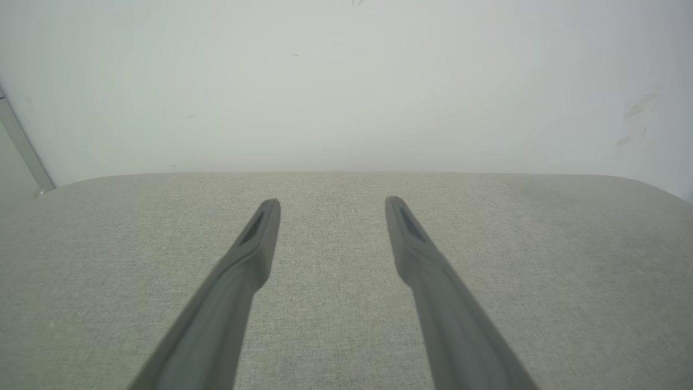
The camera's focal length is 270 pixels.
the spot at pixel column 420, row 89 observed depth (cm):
54.9
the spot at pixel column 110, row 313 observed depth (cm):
20.1
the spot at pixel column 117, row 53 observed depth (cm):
46.6
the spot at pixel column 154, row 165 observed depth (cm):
58.1
